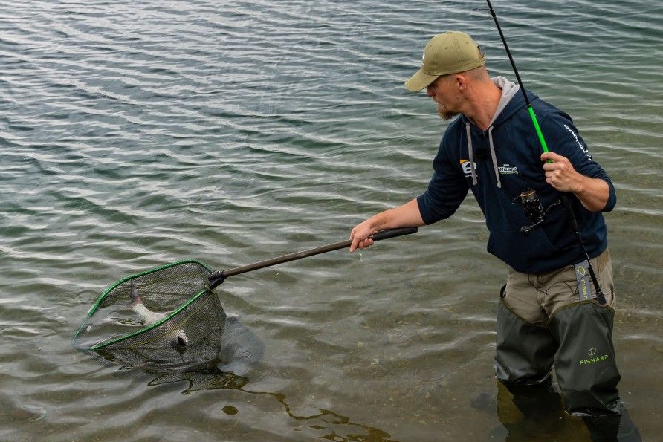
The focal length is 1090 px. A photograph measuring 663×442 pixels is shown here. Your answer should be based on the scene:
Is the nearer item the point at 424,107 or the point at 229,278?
the point at 229,278

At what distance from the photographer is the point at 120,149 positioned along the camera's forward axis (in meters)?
11.1

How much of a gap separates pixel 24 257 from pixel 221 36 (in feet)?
20.3

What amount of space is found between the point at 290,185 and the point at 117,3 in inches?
301

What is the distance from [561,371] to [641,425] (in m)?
0.75

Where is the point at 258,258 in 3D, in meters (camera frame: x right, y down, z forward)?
(-0.58, 0.29, 8.54)

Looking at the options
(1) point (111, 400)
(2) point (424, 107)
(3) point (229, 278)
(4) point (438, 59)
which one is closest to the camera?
(4) point (438, 59)

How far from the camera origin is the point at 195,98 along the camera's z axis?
12.3 metres

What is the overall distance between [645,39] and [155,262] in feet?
22.2

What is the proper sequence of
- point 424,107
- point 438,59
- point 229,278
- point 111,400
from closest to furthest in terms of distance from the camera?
point 438,59 < point 111,400 < point 229,278 < point 424,107

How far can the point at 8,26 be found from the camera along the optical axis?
616 inches

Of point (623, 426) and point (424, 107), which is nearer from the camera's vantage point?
point (623, 426)

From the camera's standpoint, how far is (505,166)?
5.58m

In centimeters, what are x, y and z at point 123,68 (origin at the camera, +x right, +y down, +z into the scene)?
(-262, -191, 1352)

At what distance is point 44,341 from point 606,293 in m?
4.00

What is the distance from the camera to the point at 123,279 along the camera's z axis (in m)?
7.38

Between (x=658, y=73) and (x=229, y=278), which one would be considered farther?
(x=658, y=73)

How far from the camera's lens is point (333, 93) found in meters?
12.1

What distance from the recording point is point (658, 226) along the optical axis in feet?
27.1

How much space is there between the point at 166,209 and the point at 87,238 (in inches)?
30.2

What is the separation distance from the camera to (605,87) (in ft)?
37.0

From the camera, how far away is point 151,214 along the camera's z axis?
9503 millimetres

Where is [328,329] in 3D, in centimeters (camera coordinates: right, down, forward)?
(-3, 74, 747)
